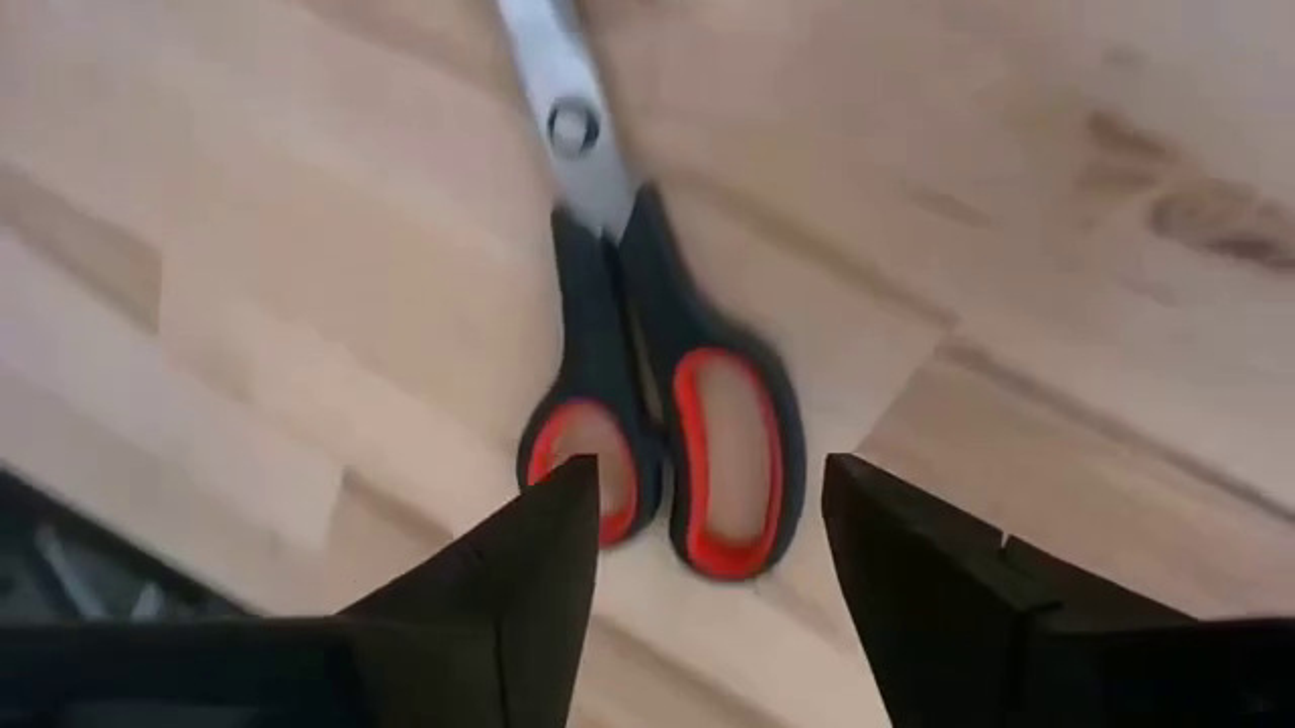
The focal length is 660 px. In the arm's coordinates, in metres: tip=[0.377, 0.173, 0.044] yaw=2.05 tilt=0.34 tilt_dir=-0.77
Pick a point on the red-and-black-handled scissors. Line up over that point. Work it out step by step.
Red-and-black-handled scissors: pixel (622, 274)
Where the gripper would land: (782, 350)
Gap right in the picture: about -0.036 m
Gap up in the picture: about 0.018 m
Picture right, in the arm's axes = (cos(yaw), sin(yaw)) = (cos(2.05), sin(2.05)) = (-0.461, 0.887)
Picture up, in the arm's axes = (-sin(yaw), cos(yaw)) = (-0.887, -0.461)
Move = gap right * picture right + gap up * picture up = -0.036 * (-0.461, 0.887) + 0.018 * (-0.887, -0.461) = (0.001, -0.040) m
New position = tip + move = (0.377, 0.173) + (0.001, -0.040) = (0.378, 0.133) m
Length of the move = sqrt(0.001^2 + (-0.040)^2) = 0.040 m
Lined up to begin with (within 0.02 m)? 0.040 >= 0.02, so no
